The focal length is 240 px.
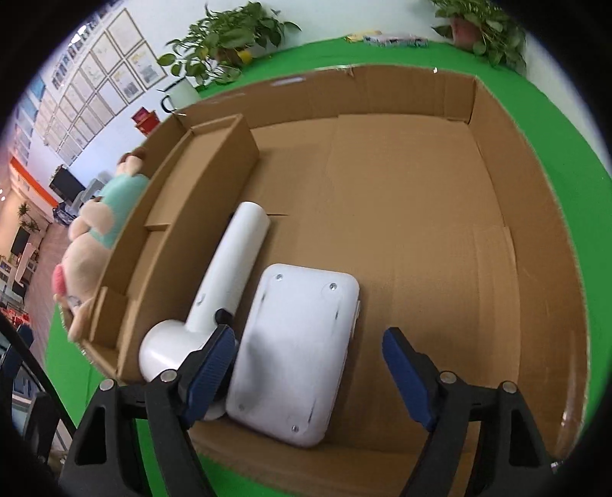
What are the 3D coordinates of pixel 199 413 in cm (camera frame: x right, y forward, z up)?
(-4.0, 6.7, -5.5)

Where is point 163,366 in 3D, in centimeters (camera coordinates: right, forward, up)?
(-8.7, 11.3, -6.2)

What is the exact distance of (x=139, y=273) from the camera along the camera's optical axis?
0.18m

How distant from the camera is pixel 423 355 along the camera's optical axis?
0.08 m

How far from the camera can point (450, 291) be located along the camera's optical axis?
14.2cm

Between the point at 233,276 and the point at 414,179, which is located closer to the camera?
the point at 233,276

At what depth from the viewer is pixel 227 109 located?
0.958 ft

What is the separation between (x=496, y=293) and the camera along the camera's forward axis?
0.13m

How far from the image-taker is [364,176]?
20.7 cm

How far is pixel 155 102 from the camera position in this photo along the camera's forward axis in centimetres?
102.8

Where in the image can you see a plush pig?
(99, 226)

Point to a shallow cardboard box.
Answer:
(535, 213)

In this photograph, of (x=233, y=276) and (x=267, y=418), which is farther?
(x=233, y=276)

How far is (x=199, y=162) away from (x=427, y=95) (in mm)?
277

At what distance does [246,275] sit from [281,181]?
114 millimetres

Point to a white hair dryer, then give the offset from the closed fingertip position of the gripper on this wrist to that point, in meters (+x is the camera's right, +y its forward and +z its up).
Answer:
(230, 267), offset (-0.056, 0.029, 0.034)

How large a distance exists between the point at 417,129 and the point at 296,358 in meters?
0.27

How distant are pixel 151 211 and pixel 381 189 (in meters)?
0.23

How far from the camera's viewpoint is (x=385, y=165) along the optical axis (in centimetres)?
20.7

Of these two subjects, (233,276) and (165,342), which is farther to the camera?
(233,276)
